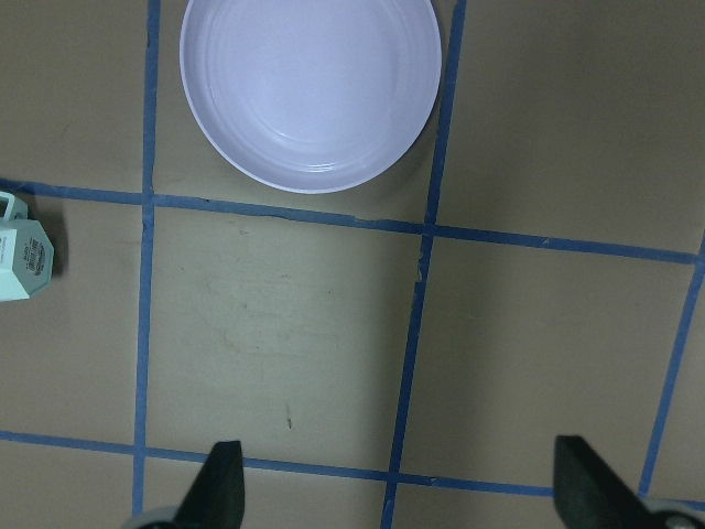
distance gripper fingertips→the plate located at (312,93)?
Answer:
327 mm
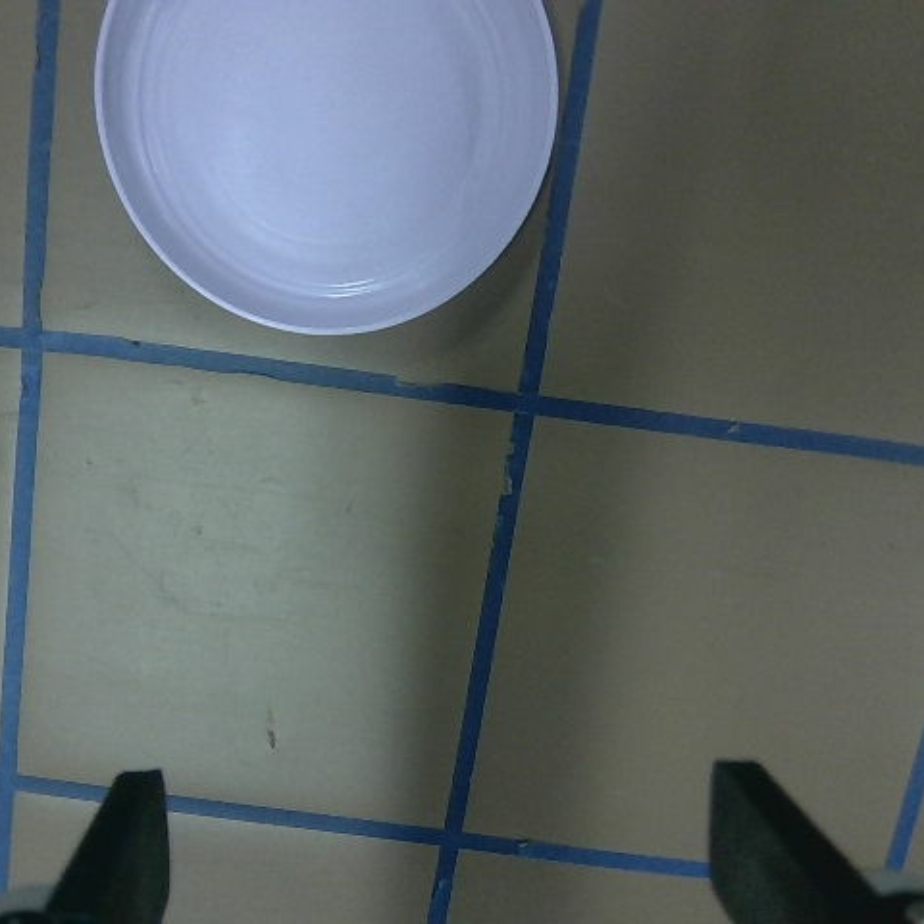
distance gripper fingertips→the plate located at (330,162)?
Answer:
320 mm
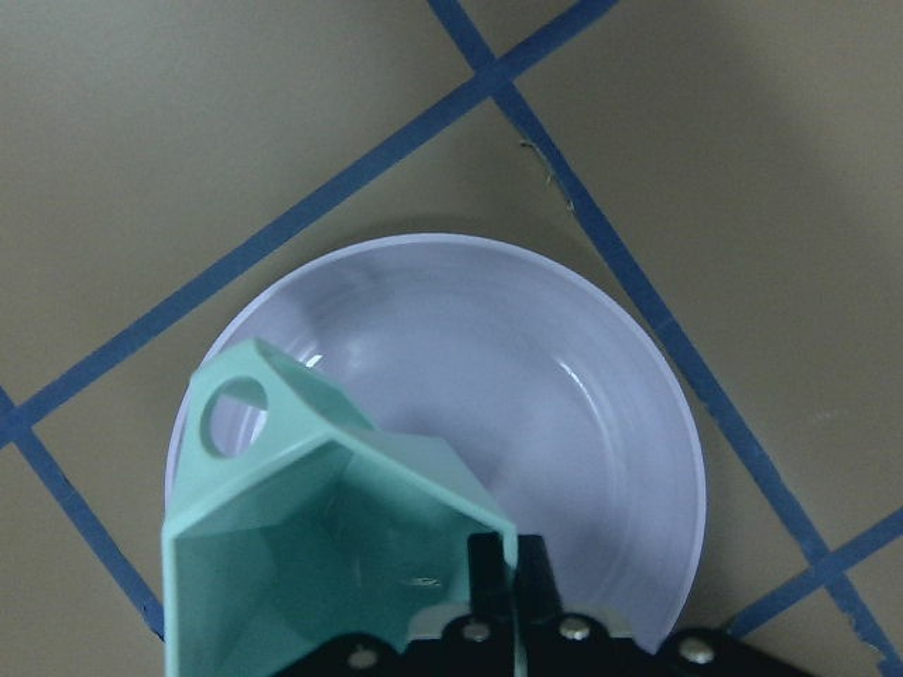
distance gripper fingertips→the plate located at (469,342)?
Answer:
113 mm
